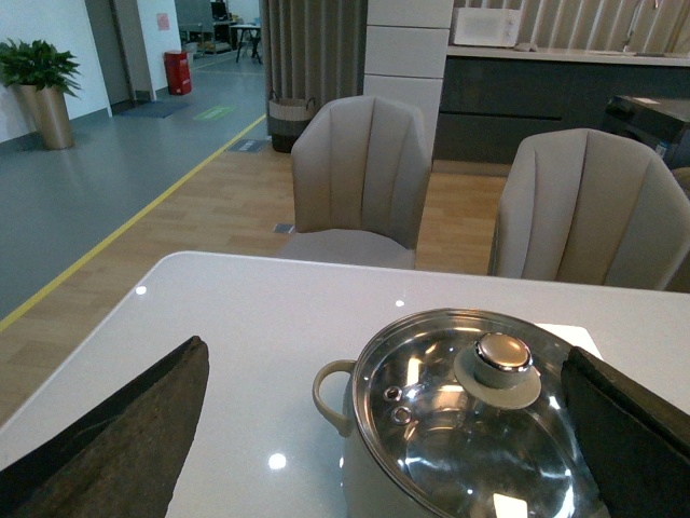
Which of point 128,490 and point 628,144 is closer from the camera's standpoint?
point 128,490

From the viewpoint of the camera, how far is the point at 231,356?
0.616m

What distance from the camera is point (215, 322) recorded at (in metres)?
0.683

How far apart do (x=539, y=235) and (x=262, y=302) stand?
77.9 cm

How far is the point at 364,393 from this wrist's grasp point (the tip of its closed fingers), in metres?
0.287

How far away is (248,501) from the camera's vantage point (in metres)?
0.429

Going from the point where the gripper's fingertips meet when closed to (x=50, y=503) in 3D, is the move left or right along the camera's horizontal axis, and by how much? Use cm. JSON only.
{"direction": "left", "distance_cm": 4.7}

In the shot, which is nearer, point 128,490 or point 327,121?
point 128,490

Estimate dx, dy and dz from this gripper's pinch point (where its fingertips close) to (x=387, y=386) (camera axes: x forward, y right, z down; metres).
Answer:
(0.282, 0.029, 0.087)

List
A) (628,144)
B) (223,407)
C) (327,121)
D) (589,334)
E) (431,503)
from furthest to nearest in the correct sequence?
(327,121)
(628,144)
(589,334)
(223,407)
(431,503)

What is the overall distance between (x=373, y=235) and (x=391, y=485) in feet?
4.317

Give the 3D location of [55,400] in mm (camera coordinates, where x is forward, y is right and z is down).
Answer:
(533, -361, 169)

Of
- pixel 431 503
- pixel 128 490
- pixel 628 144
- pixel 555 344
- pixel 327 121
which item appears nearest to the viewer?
pixel 128 490

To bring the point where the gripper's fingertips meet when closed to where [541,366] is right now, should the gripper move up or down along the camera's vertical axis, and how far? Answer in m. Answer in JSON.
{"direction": "down", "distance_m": 0.074}

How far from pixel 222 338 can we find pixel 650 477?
628 mm

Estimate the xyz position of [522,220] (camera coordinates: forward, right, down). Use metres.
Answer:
(1.094, 0.453, -0.114)

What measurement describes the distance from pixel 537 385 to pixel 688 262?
967 millimetres

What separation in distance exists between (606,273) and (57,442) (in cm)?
133.2

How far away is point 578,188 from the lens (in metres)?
1.110

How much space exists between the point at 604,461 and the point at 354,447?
29.7 centimetres

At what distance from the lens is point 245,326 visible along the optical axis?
678 mm

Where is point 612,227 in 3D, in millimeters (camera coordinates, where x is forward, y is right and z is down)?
(1108, 696, -100)

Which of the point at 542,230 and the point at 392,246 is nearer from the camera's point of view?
the point at 542,230

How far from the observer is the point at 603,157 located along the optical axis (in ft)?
3.526

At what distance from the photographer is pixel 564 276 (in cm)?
121.4

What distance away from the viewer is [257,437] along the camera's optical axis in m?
0.495

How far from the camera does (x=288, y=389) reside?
22.16 inches
